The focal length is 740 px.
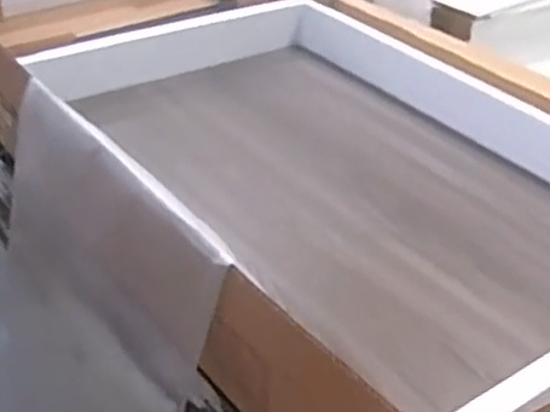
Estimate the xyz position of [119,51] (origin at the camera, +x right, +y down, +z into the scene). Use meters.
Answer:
(-0.252, -0.245, 1.196)

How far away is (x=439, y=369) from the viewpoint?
77.6 centimetres

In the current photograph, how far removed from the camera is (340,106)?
4.018ft

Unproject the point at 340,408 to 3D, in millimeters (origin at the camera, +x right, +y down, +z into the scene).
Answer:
(53, 167, 602)

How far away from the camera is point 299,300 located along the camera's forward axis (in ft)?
2.708

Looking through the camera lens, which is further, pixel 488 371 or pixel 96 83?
pixel 96 83

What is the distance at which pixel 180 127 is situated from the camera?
3.648 ft

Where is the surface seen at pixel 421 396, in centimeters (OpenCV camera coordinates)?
(14.5, 19.2, 74.3)

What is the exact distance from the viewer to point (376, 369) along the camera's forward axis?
2.504 feet

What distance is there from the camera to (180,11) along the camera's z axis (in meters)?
1.675

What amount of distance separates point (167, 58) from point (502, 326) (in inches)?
28.91

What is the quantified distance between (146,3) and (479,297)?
1.086m

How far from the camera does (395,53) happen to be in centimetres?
122.6

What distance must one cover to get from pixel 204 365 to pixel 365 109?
0.598 m

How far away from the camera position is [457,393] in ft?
2.469

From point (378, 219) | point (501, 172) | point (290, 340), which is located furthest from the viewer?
point (501, 172)

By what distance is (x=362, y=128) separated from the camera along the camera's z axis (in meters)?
1.166

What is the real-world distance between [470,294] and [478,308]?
24mm

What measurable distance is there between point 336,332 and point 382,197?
10.97 inches

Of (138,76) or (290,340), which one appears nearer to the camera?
(290,340)

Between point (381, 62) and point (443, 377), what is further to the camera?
point (381, 62)

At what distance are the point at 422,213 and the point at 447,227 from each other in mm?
41

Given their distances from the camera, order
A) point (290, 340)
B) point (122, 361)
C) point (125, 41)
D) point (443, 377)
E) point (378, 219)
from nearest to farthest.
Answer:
point (290, 340), point (443, 377), point (122, 361), point (378, 219), point (125, 41)
